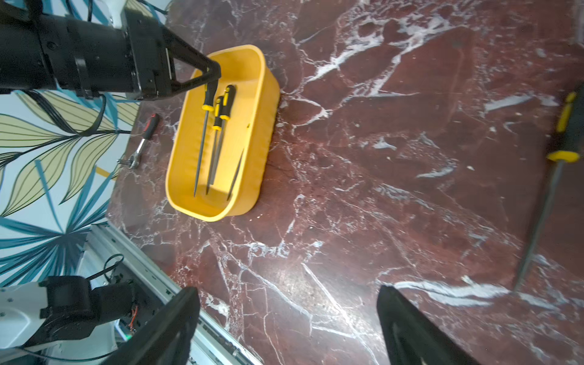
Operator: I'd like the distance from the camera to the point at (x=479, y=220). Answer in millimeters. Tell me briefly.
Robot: Depth: 196 millimeters.
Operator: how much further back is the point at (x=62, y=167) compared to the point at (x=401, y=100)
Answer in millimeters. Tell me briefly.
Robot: Close to 281 millimeters.
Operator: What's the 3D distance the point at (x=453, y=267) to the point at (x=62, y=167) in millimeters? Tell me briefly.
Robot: The distance is about 822 millimeters.
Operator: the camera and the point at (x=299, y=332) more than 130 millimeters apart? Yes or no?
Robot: yes
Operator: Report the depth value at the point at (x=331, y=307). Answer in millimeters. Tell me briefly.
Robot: Maybe 248 millimeters.
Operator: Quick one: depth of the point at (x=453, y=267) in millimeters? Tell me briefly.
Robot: I'd estimate 200 millimeters.
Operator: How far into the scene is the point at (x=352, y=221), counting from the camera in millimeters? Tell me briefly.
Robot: I'd estimate 253 millimeters.
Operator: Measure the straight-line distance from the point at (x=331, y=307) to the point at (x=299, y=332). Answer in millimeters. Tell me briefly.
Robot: approx 56 millimeters
